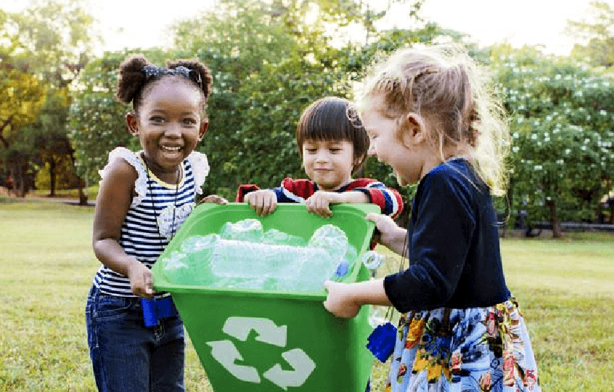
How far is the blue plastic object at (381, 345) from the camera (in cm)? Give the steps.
Edge pixels: (394, 325), (373, 355)
Physical span ≈ 10.3 cm
Span in pixels = √((394 - 373)² + (355 - 325)²) = 37 px
Focal length ≈ 710 px
Depth = focal length × physical span / span in pixels = 710 × 10.3 / 37 = 197.6 cm
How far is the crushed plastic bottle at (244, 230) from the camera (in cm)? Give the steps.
Edge pixels: (221, 227), (263, 232)
Physical span ≈ 13.3 cm
Span in pixels = √((263 - 221)² + (232 - 227)²) = 42 px
Depth = focal length × physical span / span in pixels = 710 × 13.3 / 42 = 224.8 cm
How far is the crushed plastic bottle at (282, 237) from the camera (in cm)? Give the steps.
Edge pixels: (262, 239), (307, 242)
Physical span ≈ 14.1 cm
Span in pixels = √((307 - 262)² + (242 - 239)²) = 45 px
Depth = focal length × physical span / span in pixels = 710 × 14.1 / 45 = 222.5 cm
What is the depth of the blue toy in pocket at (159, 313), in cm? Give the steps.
Edge pixels: (143, 317), (177, 311)
Physical span ≈ 11.2 cm
Span in pixels = √((177 - 143)² + (317 - 311)²) = 35 px
Depth = focal length × physical span / span in pixels = 710 × 11.2 / 35 = 227.2 cm
